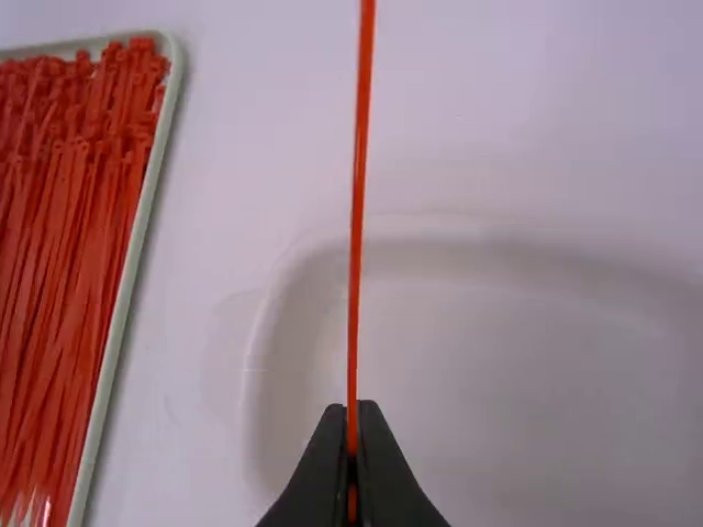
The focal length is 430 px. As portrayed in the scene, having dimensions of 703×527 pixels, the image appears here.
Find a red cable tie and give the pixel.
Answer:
(360,197)

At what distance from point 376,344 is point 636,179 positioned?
137 mm

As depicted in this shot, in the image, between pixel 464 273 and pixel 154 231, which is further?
pixel 154 231

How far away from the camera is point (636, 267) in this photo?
169 mm

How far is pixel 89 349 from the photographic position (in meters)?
0.27

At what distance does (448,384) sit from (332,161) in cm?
13.3

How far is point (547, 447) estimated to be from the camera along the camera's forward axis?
177mm

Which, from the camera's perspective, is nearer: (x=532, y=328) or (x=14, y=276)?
(x=532, y=328)

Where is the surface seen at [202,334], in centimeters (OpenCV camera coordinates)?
(-8.8, 3.9, 25.3)

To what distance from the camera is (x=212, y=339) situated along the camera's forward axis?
0.25 metres

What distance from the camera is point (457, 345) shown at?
0.20 m

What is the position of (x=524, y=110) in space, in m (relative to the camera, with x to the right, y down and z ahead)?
(0.083, -0.076, 0.207)

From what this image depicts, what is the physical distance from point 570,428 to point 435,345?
64 mm

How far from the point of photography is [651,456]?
0.16 meters

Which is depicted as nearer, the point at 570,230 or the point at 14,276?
the point at 570,230

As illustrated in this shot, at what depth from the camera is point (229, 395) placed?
240mm

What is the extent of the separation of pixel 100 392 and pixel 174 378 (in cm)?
4.9

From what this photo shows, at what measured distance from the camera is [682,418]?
16.0cm
